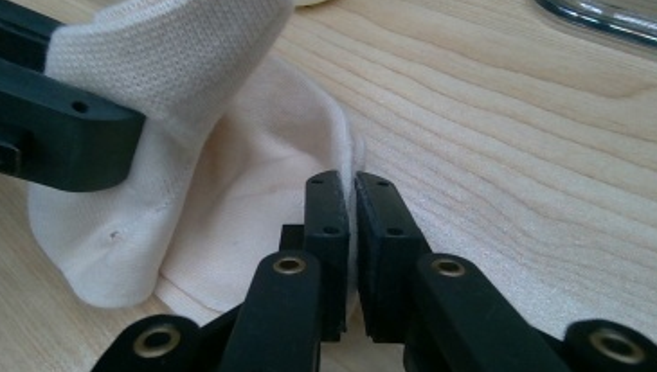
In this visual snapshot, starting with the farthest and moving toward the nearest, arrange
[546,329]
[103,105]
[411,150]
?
1. [411,150]
2. [546,329]
3. [103,105]

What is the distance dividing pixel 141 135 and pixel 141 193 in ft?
0.053

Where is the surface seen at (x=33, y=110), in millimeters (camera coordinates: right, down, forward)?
(-54, -14, 69)

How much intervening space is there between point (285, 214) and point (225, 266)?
2.2 centimetres

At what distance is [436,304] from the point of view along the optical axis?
61 millimetres

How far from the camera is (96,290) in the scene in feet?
0.339

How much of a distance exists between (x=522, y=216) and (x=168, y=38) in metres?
0.104

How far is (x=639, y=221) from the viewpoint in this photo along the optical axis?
0.111 metres

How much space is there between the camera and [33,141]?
0.242ft

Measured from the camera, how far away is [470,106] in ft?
0.455

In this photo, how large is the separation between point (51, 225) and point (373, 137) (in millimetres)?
98

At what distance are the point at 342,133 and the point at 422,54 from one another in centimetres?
6.1

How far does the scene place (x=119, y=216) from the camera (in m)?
0.097

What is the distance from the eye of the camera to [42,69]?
0.085 meters

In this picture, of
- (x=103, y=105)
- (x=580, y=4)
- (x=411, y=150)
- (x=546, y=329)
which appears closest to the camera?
(x=103, y=105)

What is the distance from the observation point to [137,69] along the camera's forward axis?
2.97 inches

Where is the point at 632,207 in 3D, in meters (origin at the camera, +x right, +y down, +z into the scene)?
(0.087, 0.006, 0.114)

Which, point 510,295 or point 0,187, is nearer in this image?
point 510,295

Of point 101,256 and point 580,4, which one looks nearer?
point 101,256

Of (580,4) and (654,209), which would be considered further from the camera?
(580,4)

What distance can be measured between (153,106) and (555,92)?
0.129 m

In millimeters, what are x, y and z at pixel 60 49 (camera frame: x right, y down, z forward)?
(-52, -26, 74)

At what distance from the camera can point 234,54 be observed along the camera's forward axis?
0.081 m
